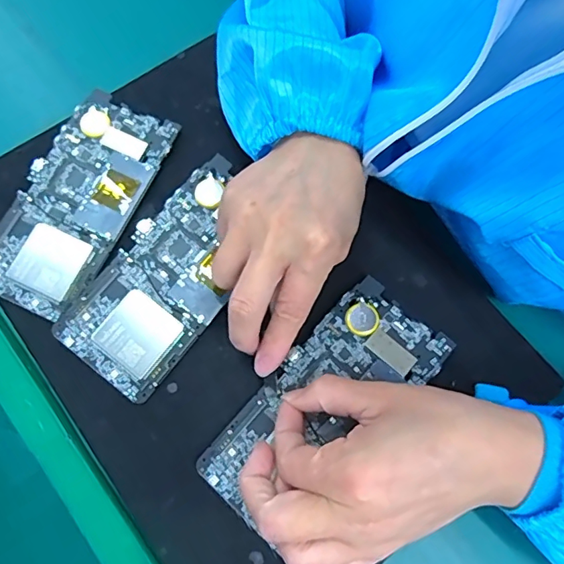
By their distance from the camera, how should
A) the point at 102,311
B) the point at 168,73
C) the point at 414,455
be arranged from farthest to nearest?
the point at 168,73 → the point at 102,311 → the point at 414,455

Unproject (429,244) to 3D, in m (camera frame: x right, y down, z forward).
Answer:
(0.098, -0.025, 0.331)

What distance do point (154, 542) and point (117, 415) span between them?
72mm

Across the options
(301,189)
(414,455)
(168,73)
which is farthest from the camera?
(168,73)

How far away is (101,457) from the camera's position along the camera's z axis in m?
0.276

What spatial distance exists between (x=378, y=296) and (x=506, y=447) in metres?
0.113

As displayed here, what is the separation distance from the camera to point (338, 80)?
10.86 inches

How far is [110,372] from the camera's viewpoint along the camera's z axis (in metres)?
0.289

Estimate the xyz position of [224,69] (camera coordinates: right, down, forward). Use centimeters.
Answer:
(-3.7, -13.7, 31.2)

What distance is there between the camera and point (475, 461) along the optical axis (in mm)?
230

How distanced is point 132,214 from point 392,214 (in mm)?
171

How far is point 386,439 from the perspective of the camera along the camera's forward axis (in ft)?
0.744

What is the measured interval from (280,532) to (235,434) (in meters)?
0.065

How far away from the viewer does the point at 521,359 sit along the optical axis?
12.41 inches

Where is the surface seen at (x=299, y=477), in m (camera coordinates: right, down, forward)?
(0.008, 0.095, 0.240)

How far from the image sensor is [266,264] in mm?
256

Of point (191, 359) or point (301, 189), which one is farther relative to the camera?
point (191, 359)

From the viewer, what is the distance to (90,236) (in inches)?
12.28

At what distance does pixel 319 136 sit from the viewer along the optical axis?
0.286 m

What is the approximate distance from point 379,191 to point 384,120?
6.1 cm

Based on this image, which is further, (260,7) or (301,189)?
(260,7)

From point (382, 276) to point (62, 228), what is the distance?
0.691 ft

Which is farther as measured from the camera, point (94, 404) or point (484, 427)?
point (94, 404)
